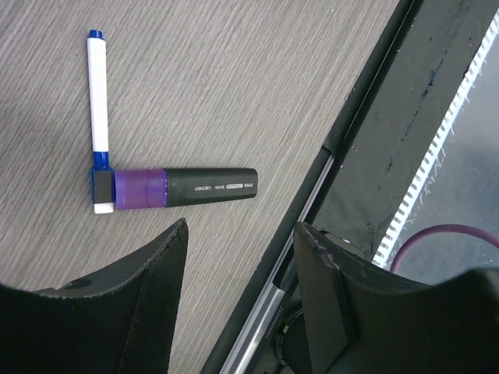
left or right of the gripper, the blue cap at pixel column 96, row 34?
left
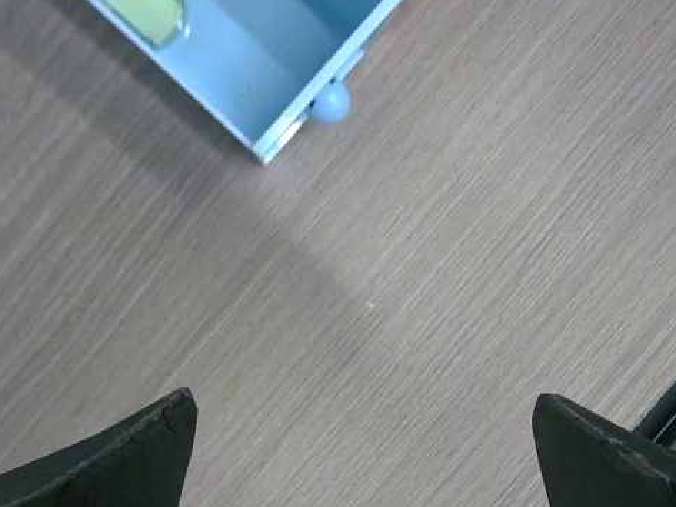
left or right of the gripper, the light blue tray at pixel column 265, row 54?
left
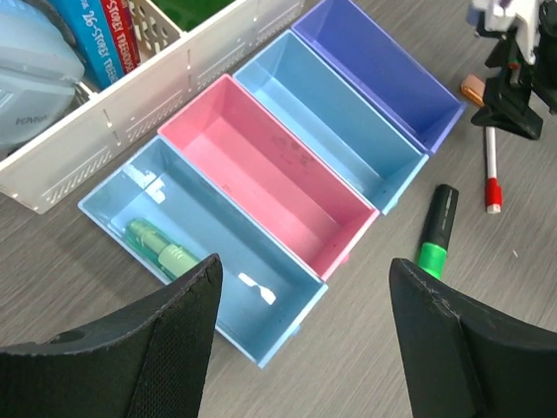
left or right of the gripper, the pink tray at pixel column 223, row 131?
left
